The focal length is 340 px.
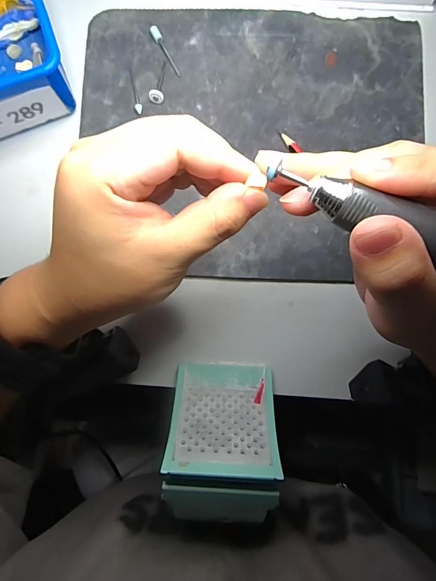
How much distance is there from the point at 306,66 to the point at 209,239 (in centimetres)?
24.1

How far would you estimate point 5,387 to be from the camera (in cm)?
20.0

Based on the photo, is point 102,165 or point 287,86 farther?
point 287,86

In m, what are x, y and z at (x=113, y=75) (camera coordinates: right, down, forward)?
(-0.092, -0.190, 0.305)

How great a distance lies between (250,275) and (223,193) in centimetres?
13.8

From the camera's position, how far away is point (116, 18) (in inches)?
12.20

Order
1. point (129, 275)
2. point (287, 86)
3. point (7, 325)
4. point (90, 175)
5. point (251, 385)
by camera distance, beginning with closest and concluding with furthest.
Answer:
point (90, 175), point (129, 275), point (7, 325), point (251, 385), point (287, 86)

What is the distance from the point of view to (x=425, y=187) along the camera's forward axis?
12.2 centimetres

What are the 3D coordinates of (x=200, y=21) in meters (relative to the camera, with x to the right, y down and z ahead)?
(-0.016, -0.241, 0.309)

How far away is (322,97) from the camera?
0.987ft

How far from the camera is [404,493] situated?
0.345 m

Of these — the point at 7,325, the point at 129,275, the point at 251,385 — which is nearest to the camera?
the point at 129,275

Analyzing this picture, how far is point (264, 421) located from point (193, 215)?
16.5 centimetres

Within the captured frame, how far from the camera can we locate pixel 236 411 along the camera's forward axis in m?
0.256

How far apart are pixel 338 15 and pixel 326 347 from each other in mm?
297

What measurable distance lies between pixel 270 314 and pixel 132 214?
16.9 cm

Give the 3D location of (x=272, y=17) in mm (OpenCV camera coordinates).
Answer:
(48, -244, 308)

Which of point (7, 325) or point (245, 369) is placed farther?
point (245, 369)

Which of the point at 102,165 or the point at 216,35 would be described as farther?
the point at 216,35

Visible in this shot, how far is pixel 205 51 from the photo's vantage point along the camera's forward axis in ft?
1.008

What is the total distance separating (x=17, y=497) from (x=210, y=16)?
1.546 feet

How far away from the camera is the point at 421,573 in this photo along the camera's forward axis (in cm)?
23.1

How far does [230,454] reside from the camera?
229 millimetres
